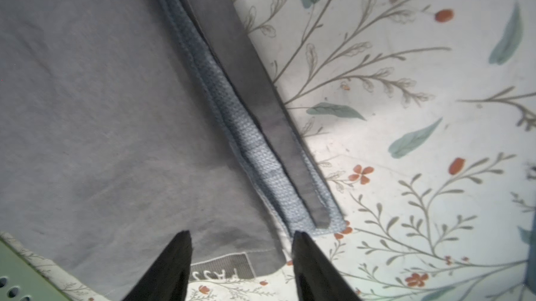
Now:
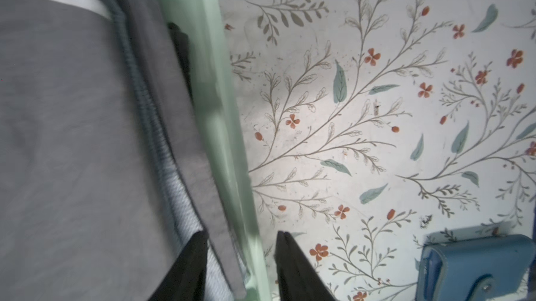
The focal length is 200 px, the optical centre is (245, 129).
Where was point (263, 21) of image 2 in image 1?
out of view
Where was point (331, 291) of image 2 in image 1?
[368, 273]
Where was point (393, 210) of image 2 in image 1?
[460, 160]
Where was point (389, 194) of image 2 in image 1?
[449, 135]
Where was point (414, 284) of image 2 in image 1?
[521, 263]
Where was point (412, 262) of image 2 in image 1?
[513, 232]
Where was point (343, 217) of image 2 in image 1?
[365, 181]
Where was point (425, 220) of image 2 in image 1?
out of view
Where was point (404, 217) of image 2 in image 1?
[487, 166]
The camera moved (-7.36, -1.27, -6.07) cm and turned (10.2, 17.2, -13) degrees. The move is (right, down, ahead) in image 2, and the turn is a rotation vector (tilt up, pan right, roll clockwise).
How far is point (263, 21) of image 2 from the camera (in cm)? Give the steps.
Match in image 1: out of view, so can't triangulate
Depth ≈ 16.5 cm
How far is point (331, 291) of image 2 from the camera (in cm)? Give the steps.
Match in image 1: (368, 273)
Lens distortion: small, but non-square pixels can throw off triangulation
Depth ≈ 22.0 cm
